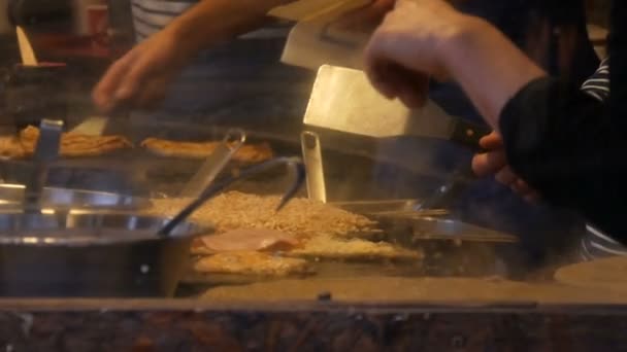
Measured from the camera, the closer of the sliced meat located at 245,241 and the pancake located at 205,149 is the sliced meat.
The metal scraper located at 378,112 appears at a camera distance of 2.30 m.
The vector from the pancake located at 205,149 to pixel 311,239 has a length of 0.41 m.
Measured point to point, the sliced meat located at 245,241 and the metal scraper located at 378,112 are 0.26 m apart.
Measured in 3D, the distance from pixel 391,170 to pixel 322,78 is 0.22 m.
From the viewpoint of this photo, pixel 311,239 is 2.23 m away.
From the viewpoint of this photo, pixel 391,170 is 2.53 m away.
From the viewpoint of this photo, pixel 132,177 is 2.53 m away.
